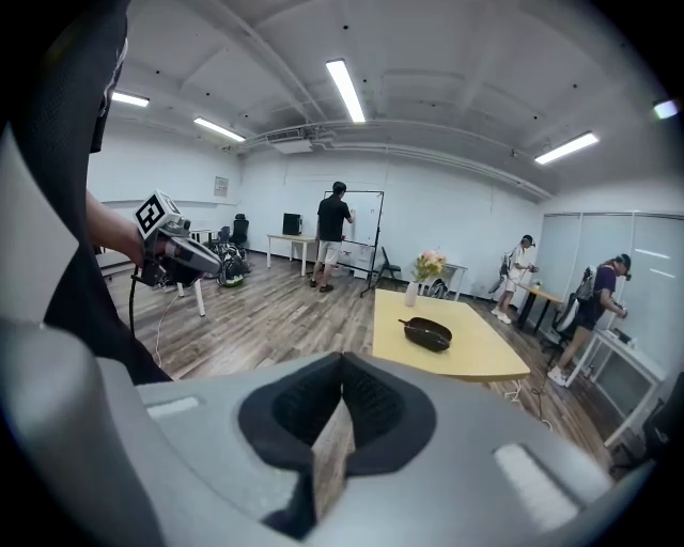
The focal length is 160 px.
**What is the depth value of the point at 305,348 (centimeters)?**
Around 140.0 centimeters.

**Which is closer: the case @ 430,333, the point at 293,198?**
The case @ 430,333.

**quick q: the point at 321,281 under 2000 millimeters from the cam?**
No.

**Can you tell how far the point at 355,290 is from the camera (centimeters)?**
Around 295.9 centimeters.

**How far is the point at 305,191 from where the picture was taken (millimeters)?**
Around 3894 millimeters.

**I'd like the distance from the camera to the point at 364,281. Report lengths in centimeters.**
Around 350.1 centimeters.

